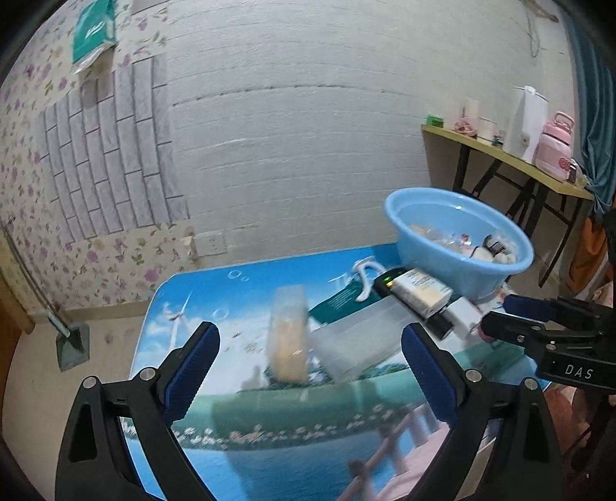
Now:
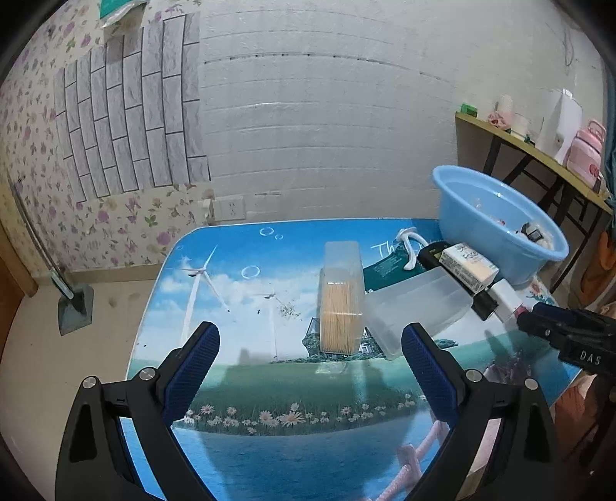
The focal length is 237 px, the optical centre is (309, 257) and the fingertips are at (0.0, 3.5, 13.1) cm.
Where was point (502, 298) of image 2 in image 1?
[458, 317]
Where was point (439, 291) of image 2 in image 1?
[388, 320]
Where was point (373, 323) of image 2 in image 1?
[321, 356]
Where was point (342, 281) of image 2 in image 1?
[291, 321]
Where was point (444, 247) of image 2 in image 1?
[397, 274]
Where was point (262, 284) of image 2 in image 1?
[230, 324]
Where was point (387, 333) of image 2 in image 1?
[333, 364]
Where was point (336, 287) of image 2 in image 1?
[286, 327]
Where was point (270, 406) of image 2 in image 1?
[238, 427]
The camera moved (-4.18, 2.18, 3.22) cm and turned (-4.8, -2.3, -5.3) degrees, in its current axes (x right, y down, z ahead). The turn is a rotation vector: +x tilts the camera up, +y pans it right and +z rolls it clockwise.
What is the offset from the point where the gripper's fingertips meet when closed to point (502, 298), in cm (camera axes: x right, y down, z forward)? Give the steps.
Match in image 1: (458, 317)
Lens distortion: too large to triangulate
Depth by eye: about 20.6 cm
Right of the camera: about 22.7 cm
Down from the camera: about 4.8 cm
From the fingertips = (right, down, depth) - fingertips = (22.7, 4.8, 20.6) - (0.0, 3.5, 13.1) = (22.7, 1.3, 7.5) cm
Between the fingers? no
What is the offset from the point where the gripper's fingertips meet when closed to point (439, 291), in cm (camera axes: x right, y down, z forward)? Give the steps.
Match in image 1: (388, 320)
Lens distortion: too large to triangulate
Depth by eye: about 20.5 cm
Right of the camera: about 12.8 cm
Down from the camera: about 3.3 cm
From the fingertips = (right, down, depth) - fingertips = (12.8, 3.3, 20.5) - (0.0, 3.5, 13.1) = (12.8, -0.2, 7.4) cm
Between the fingers? no
